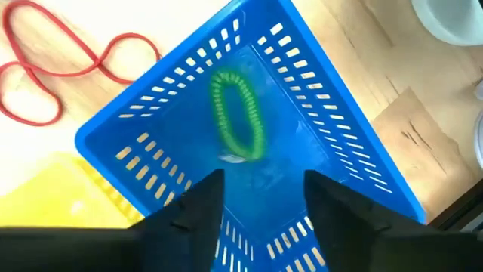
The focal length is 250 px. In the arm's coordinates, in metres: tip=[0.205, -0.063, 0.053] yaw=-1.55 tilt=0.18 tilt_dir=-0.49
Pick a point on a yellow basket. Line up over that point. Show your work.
Yellow basket: pixel (68, 197)
Where the gripper would land: (249, 146)
Gap right in the image: about -0.098 m
Gap up in the image: about -0.016 m
Image right, in the arm's axes = (cos(yaw), sin(yaw)) = (cos(-1.55), sin(-1.55)) = (0.021, -1.000)
Image up, in the arm's axes = (-sin(yaw), cos(yaw)) = (1.000, 0.021)
Move = gap right * image right + gap up * image up = -0.098 * (0.021, -1.000) + (-0.016) * (1.000, 0.021) = (-0.018, 0.098) m
New position = tip + move = (0.205, -0.063) + (-0.018, 0.098) = (0.187, 0.035) m
Length of the move = sqrt((-0.018)^2 + 0.098^2) = 0.100 m
Lined up before moving (within 0.02 m)? 0.100 >= 0.02, so no
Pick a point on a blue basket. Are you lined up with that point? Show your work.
Blue basket: pixel (149, 143)
Where the gripper would land: (249, 146)
Gap right in the image: about -0.064 m
Gap up in the image: about 0.005 m
Image right, in the arm's axes = (cos(yaw), sin(yaw)) = (cos(-1.55), sin(-1.55)) = (0.021, -1.000)
Image up, in the arm's axes = (-sin(yaw), cos(yaw)) = (1.000, 0.021)
Move = gap right * image right + gap up * image up = -0.064 * (0.021, -1.000) + 0.005 * (1.000, 0.021) = (0.004, 0.064) m
New position = tip + move = (0.205, -0.063) + (0.004, 0.064) = (0.209, 0.001) m
Length of the move = sqrt(0.004^2 + 0.064^2) = 0.064 m
Lined up (within 0.02 m)? 0.064 >= 0.02, so no
